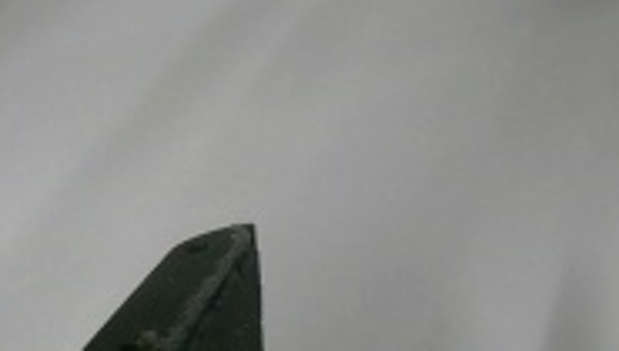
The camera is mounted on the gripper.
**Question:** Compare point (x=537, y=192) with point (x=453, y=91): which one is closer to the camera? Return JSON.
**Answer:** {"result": "point (x=537, y=192)"}

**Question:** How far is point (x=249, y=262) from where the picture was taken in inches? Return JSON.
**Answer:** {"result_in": 3.7}

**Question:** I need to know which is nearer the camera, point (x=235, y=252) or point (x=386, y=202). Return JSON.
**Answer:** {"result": "point (x=235, y=252)"}

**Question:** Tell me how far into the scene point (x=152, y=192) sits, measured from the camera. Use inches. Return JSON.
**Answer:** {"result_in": 7.3}

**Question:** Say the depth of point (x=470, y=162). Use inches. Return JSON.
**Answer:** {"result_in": 7.1}

